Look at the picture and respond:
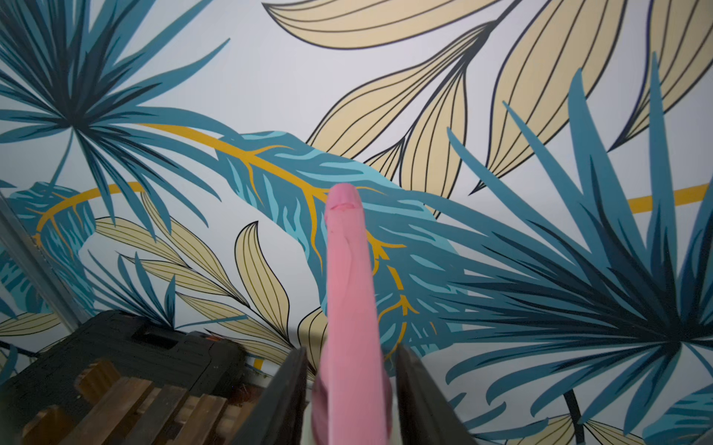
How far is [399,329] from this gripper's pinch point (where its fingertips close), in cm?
32.0

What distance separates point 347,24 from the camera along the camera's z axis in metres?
0.237

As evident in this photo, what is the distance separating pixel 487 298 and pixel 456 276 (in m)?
0.048

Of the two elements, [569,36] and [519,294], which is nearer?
[569,36]

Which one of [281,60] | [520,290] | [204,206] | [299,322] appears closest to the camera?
[281,60]

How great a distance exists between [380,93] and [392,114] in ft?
0.075

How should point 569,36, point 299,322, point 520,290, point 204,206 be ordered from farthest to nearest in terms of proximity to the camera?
point 299,322
point 204,206
point 520,290
point 569,36

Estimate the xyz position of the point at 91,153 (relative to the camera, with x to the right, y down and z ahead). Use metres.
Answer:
(-0.404, -0.095, 0.389)

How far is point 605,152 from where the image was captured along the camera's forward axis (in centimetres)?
22.8

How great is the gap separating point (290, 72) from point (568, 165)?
29.1cm

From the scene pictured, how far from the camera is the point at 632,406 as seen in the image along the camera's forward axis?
0.336 metres

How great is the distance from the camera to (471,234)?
0.293 meters

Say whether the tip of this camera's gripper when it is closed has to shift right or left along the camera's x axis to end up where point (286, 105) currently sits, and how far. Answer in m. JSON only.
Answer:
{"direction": "left", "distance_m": 0.073}

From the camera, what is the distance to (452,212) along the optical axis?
28.8 centimetres

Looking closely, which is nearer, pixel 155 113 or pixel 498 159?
pixel 498 159

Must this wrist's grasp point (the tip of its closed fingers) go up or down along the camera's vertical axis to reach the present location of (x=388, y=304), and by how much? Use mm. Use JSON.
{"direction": "down", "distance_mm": 68}

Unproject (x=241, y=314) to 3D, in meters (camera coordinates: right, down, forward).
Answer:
(-0.205, 0.168, 0.470)

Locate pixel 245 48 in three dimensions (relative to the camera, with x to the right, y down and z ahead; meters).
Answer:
(-0.113, -0.170, 0.268)

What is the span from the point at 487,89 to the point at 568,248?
0.605ft

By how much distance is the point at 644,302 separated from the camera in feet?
0.900

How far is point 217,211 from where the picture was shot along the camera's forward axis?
14.81 inches

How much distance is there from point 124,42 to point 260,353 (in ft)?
1.652

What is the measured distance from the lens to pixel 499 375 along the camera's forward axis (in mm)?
374

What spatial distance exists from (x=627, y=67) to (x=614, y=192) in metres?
0.102

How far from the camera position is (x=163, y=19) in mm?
276

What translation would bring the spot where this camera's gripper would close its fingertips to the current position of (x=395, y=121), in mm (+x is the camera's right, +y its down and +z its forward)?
(46, -146, 167)

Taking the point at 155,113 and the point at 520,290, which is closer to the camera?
the point at 520,290
